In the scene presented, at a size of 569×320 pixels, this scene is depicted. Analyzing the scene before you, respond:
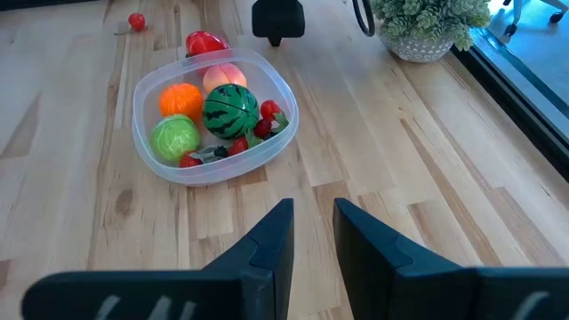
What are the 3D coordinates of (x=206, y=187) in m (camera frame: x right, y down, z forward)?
(-0.090, 0.027, 0.313)

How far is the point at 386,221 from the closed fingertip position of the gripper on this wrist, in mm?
207

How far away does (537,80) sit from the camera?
2.04m

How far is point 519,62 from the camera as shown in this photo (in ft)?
7.06

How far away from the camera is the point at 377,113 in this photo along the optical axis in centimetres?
37.7

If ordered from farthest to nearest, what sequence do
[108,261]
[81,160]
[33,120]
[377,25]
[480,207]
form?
[377,25]
[33,120]
[81,160]
[480,207]
[108,261]

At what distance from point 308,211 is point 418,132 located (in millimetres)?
176

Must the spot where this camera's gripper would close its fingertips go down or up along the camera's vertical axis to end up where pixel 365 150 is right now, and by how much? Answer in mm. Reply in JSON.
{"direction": "up", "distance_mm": 32}

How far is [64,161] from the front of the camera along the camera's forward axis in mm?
332

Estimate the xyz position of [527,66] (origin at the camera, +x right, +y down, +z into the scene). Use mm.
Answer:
(1762, -713, 2130)

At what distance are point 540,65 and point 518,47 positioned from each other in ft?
0.78

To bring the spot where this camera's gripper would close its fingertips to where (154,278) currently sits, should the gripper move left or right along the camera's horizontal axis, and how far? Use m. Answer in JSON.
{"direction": "left", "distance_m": 0.027}

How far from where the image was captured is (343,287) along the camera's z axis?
25.6 centimetres

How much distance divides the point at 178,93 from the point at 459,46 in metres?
0.35

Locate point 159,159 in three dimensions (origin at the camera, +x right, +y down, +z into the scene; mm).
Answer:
(-135, -3, 298)

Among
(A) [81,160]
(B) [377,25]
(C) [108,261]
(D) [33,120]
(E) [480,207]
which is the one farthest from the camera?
(B) [377,25]

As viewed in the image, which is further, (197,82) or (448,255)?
(197,82)

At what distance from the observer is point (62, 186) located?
1.031ft

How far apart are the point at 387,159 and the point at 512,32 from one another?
2875mm

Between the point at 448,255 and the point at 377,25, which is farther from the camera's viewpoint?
the point at 377,25

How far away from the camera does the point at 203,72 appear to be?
36.8 cm

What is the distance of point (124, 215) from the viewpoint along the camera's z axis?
0.29 meters

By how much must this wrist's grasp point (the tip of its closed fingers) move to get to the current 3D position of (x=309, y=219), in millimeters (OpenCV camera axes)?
(9, 39, 184)

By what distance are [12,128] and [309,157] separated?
1.233 ft

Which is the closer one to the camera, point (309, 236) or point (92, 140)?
point (309, 236)

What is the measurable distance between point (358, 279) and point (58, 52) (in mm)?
570

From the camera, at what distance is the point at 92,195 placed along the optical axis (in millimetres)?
308
